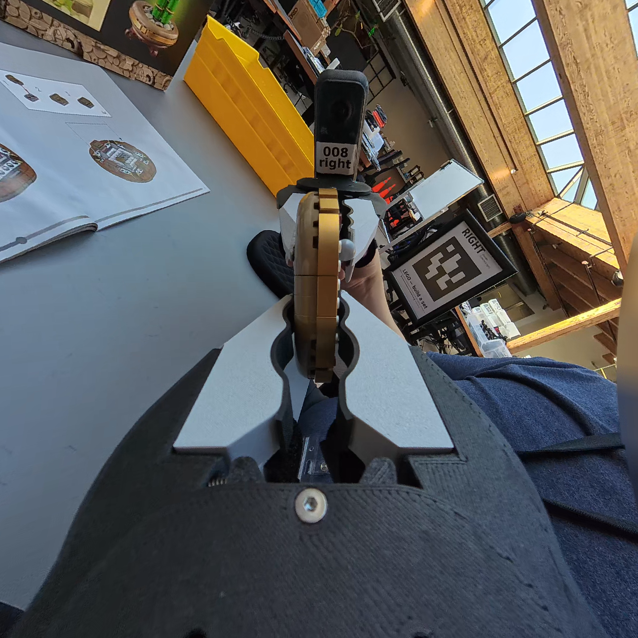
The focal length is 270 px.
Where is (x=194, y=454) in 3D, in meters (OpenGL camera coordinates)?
(-0.029, -0.032, -0.063)

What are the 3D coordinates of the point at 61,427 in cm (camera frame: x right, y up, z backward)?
(-15.3, -6.5, -15.9)

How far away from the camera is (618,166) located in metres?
3.446

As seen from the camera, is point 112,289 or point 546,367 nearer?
point 112,289

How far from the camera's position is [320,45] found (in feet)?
15.225

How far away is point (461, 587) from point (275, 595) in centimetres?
2.8

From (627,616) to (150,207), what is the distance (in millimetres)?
489

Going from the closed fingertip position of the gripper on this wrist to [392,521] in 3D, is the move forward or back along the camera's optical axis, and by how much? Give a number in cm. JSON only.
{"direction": "back", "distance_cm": 10.5}

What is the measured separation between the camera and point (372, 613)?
3.9 centimetres

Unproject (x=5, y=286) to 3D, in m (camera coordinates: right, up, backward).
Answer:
(-0.197, 0.021, -0.168)

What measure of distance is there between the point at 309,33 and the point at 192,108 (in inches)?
234.13

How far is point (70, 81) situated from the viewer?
0.922 ft

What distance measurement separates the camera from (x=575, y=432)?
0.855ft

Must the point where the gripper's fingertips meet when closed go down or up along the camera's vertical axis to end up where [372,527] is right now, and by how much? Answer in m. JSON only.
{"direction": "down", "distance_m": 0.051}

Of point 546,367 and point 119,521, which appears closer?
point 119,521

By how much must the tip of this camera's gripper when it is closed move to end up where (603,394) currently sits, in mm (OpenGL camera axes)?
(319, -98, -146)

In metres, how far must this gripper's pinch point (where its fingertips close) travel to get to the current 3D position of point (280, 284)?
0.247

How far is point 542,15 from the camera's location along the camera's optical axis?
2.928 m

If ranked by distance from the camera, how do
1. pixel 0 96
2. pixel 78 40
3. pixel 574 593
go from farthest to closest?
pixel 78 40, pixel 0 96, pixel 574 593

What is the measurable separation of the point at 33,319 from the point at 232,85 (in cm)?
50.4

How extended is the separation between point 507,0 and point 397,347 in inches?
304.04

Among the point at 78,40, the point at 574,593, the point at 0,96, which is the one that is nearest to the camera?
the point at 574,593

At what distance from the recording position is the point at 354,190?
247 mm

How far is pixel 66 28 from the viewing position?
0.924ft

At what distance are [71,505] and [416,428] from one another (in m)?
0.195

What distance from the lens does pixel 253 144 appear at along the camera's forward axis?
0.512 m
